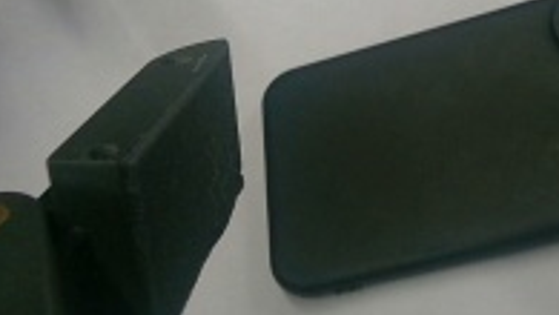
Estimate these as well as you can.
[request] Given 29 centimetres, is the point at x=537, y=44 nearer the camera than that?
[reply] yes
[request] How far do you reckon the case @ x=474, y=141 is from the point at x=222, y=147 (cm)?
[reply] approx 10.2 centimetres
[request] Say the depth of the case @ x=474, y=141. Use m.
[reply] 0.177 metres, roughly.
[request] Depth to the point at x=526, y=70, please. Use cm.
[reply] The depth is 17.7 centimetres.
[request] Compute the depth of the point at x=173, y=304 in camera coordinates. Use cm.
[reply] Roughly 8.5 centimetres from the viewpoint.
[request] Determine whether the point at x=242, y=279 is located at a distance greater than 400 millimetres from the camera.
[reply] no
